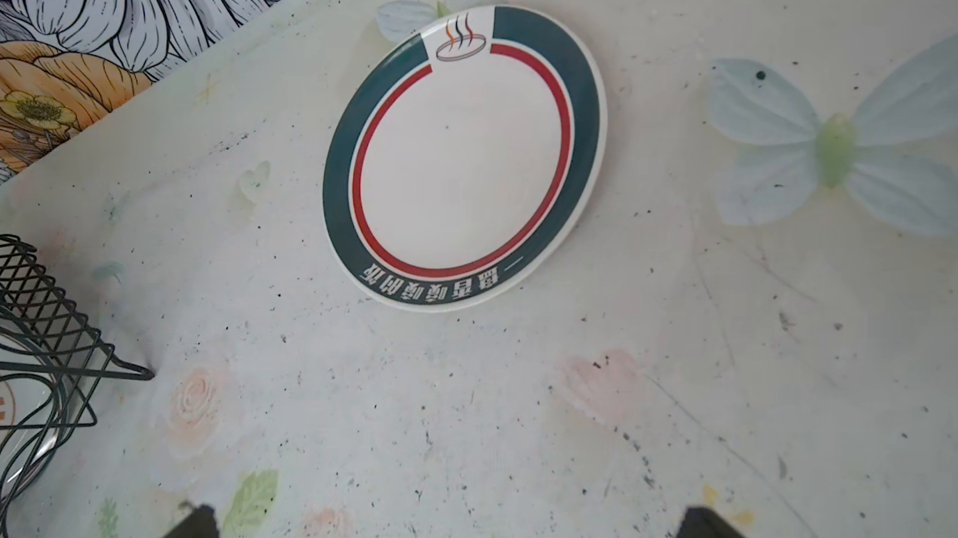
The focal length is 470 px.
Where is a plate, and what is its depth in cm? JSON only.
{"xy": [469, 140], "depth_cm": 28.4}
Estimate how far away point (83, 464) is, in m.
0.376
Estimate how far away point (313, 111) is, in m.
0.365
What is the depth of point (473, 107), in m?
0.288
